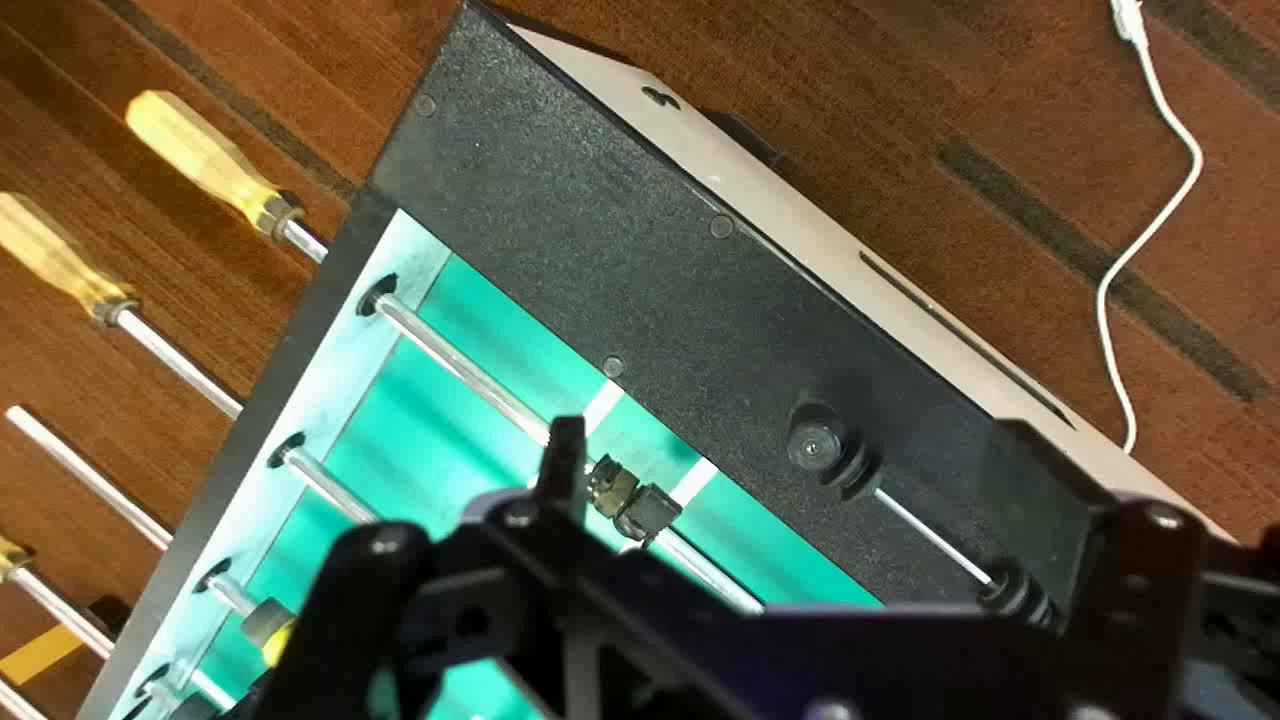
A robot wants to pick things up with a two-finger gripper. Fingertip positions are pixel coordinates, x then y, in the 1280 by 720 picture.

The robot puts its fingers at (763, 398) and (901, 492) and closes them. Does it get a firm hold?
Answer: Yes

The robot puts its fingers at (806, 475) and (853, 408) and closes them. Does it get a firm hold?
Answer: Yes

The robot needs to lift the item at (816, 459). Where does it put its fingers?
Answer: [[804, 478], [861, 408]]

